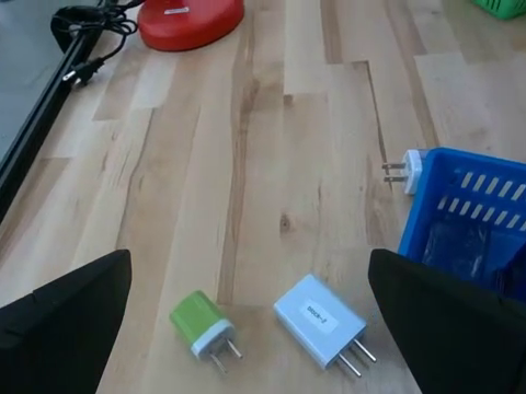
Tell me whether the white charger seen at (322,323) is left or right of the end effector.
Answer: Confirmed: right.
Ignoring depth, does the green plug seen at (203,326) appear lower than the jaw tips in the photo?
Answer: Yes.
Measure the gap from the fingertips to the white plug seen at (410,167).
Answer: It measures 203 millimetres.
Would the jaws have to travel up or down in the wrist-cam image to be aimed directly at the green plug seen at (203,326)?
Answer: Go down.
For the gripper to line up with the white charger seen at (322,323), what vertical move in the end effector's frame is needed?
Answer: Jog 88 millimetres down.
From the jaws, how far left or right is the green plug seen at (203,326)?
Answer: Estimate: 21 millimetres to the left.
